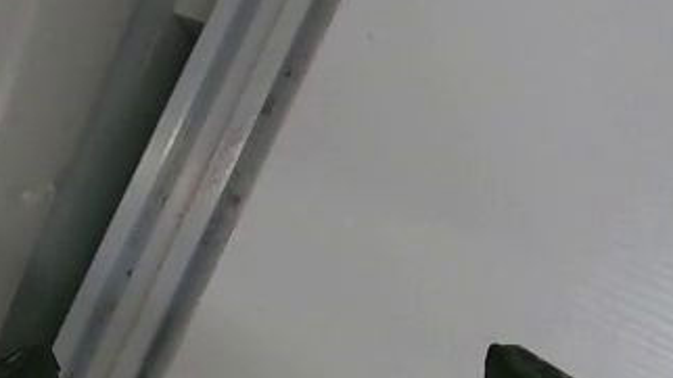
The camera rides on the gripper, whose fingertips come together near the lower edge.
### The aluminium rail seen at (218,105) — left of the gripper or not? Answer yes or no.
Yes.

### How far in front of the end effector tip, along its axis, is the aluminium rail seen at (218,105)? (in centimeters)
17.4

